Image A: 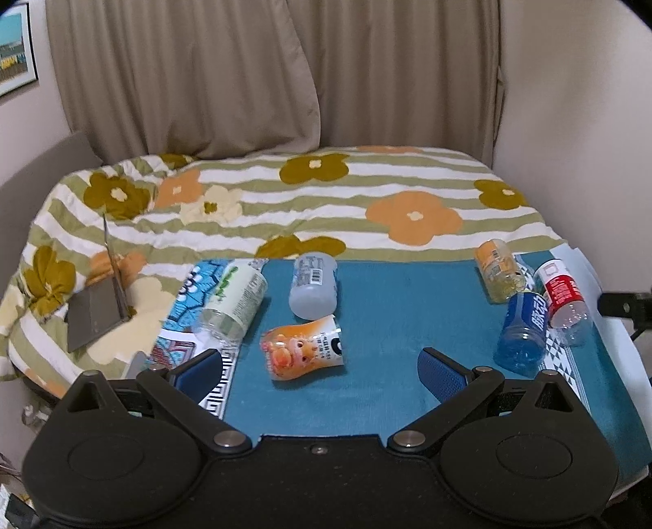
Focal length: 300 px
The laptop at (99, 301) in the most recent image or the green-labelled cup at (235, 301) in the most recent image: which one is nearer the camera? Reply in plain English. The nearer one is the green-labelled cup.
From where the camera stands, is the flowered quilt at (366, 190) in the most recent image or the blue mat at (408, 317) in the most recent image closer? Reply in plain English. That would be the blue mat.
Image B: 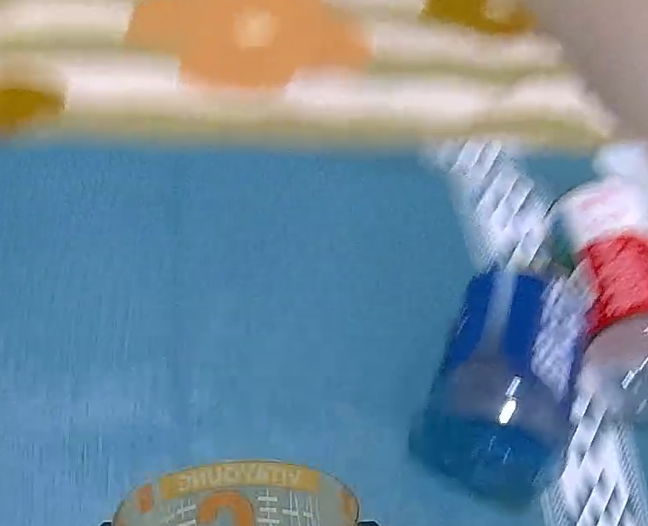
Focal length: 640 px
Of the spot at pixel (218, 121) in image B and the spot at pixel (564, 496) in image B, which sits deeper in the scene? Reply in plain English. The more distant is the spot at pixel (218, 121) in image B.
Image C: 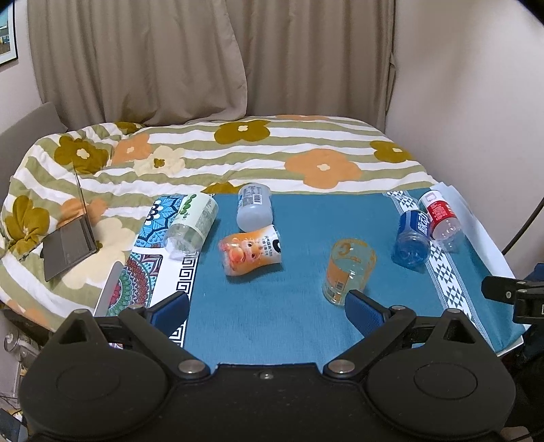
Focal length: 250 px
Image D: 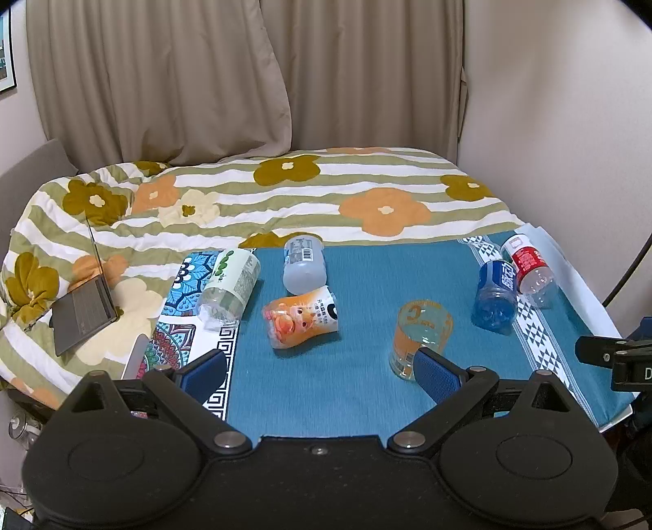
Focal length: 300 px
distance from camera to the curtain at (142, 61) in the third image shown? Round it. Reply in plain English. Depth: 109 cm.
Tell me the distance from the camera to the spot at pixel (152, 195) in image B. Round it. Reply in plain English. Maybe 32 cm.
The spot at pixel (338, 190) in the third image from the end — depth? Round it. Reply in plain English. The depth is 36 cm.
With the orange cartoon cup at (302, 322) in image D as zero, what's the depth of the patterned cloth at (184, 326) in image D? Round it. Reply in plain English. It's 6 cm farther away.
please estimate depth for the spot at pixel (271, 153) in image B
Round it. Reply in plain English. Roughly 36 cm.
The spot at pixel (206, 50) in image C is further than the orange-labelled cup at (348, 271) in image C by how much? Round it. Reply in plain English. Just about 77 cm.
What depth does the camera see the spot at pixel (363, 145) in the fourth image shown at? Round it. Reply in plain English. It's about 148 cm away.
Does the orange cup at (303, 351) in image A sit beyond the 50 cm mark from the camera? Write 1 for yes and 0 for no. 0
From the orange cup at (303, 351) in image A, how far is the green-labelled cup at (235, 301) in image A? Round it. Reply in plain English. About 11 cm.
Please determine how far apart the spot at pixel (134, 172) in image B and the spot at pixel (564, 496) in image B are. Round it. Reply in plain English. Somewhere around 28 cm.
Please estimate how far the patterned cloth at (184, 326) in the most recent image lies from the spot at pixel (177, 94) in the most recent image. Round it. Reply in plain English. That's roughly 131 cm.
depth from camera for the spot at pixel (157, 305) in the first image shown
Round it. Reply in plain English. About 70 cm.
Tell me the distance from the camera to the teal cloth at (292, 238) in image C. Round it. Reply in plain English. Depth: 43 cm.
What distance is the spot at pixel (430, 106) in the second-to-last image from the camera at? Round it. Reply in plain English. It's 94 cm away.
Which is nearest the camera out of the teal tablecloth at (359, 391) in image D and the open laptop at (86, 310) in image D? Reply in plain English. The teal tablecloth is nearer.
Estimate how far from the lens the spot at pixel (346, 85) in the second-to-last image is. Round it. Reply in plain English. Around 132 cm.
